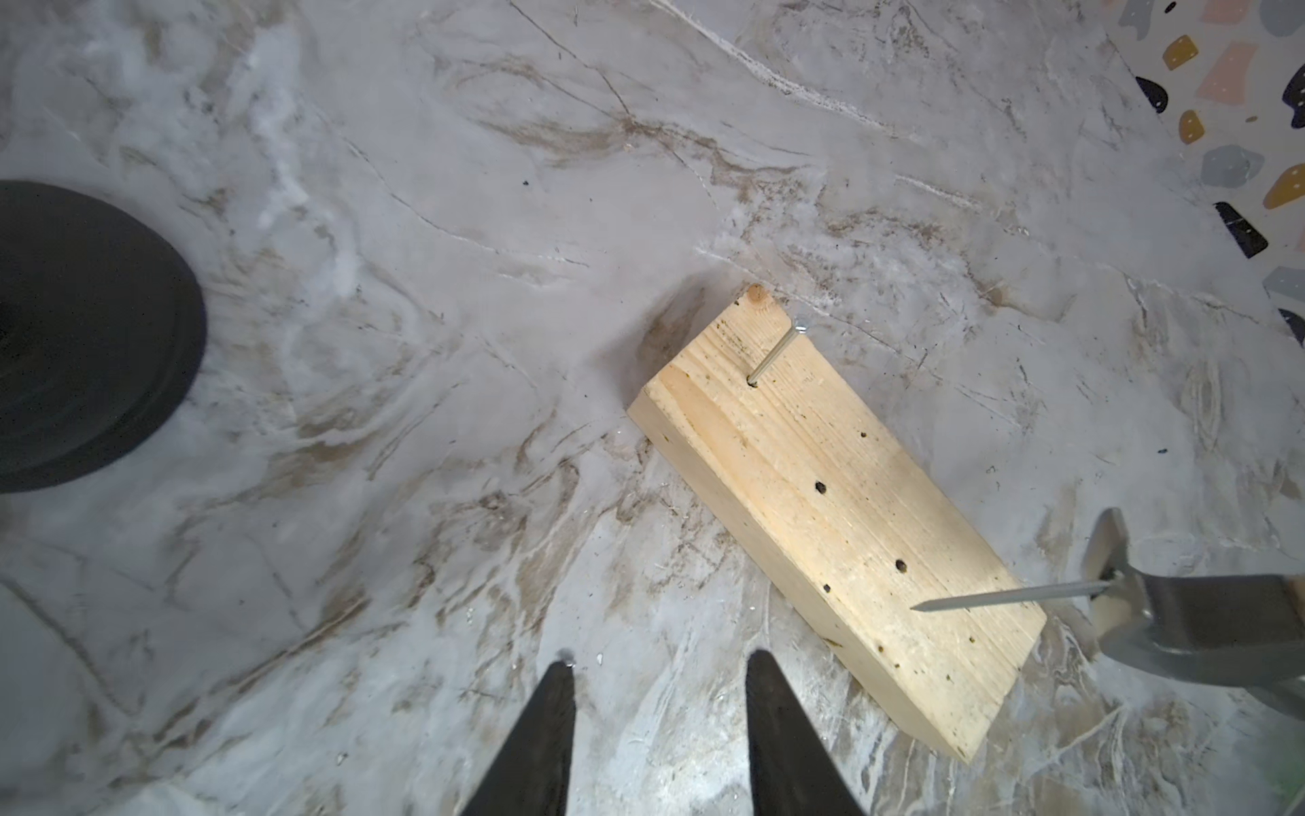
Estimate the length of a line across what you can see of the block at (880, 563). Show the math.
Physical size ≈ 19.7 cm
Edges: (689, 344), (1002, 703)
Size in pixels = √((1002 - 689)² + (703 - 344)²) = 476 px
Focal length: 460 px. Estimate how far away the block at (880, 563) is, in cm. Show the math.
Distance = focal length × physical size / size in pixels = 460 × 19.7 / 476 = 19.0 cm
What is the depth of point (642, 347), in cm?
23.5
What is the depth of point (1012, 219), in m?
0.32
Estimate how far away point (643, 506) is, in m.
0.22
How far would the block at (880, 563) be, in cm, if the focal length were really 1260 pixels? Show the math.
Distance = focal length × physical size / size in pixels = 1260 × 19.7 / 476 = 52.1 cm
